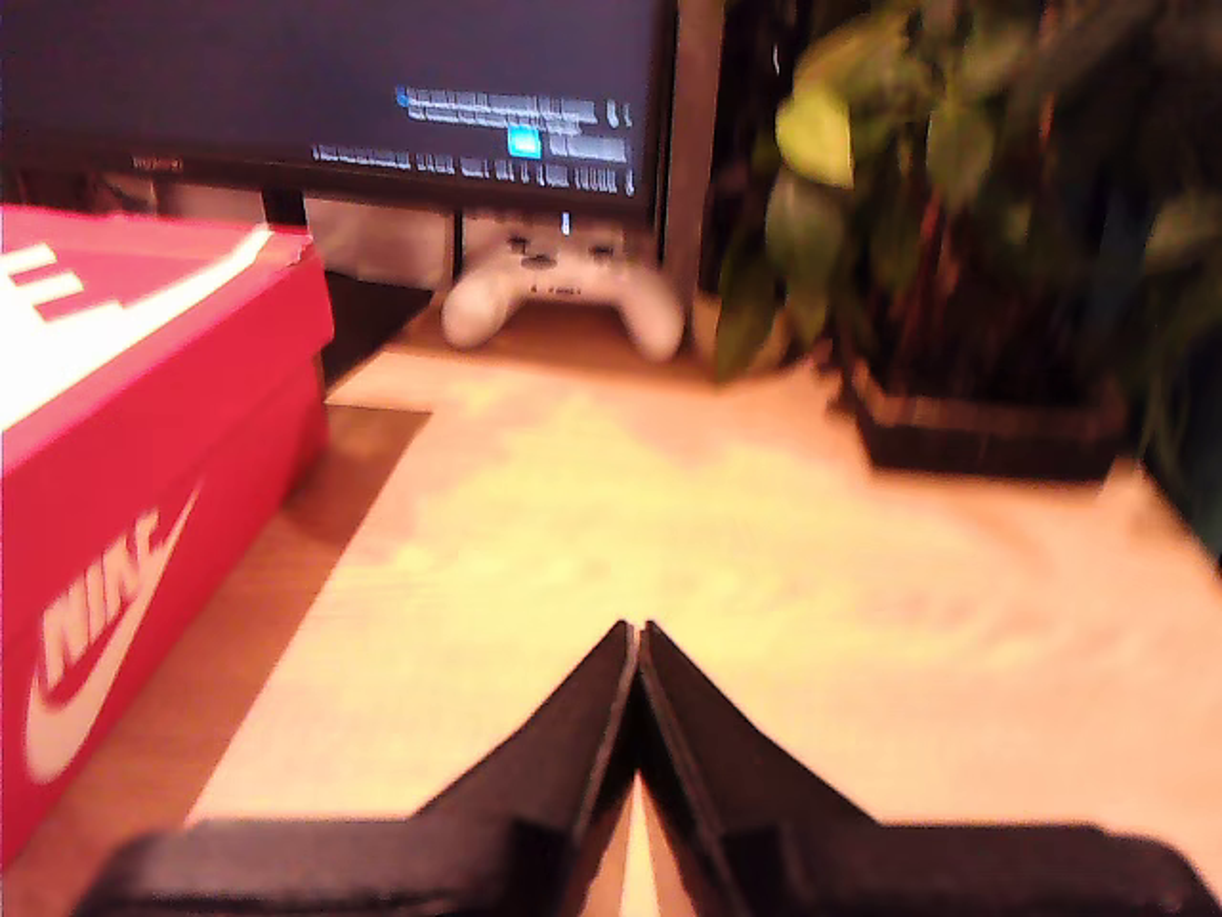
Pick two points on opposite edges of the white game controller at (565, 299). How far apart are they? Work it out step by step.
Physical size ≈ 15.2 cm
Edges: (450, 292), (683, 308)
Size in the image = sqrt((683 - 450)^2 + (308 - 292)^2) = 234 px
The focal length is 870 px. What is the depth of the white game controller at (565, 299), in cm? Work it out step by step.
Distance from the camera = focal length * physical size / size in the image = 870 * 15.2 / 234 = 56.5 cm
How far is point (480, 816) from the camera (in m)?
0.08
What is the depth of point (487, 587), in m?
0.37
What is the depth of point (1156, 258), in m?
0.36
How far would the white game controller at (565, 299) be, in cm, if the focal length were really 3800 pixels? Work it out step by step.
Distance from the camera = focal length * physical size / size in the image = 3800 * 15.2 / 234 = 246.8 cm
